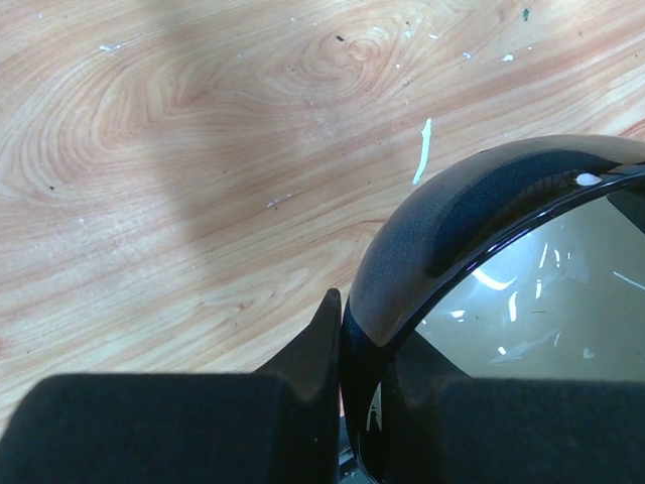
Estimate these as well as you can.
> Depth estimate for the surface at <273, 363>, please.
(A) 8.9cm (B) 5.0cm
(A) 8.9cm
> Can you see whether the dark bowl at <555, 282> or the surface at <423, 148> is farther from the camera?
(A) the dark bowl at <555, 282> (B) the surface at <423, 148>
(B) the surface at <423, 148>
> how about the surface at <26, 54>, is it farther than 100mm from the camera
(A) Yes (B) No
(A) Yes
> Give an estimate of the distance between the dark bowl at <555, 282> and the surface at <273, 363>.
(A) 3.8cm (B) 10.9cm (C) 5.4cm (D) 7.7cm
(B) 10.9cm
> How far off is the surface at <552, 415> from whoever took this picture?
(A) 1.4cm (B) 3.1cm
(B) 3.1cm
